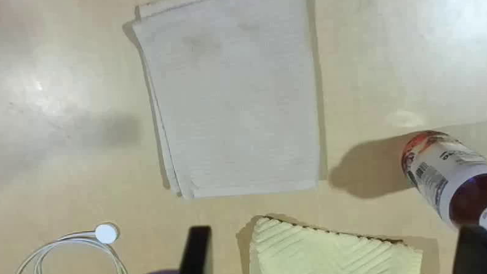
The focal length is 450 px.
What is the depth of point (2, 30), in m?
0.51
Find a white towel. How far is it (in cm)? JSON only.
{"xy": [223, 38], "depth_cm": 48.8}
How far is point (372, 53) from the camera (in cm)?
49.0
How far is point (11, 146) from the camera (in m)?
0.55
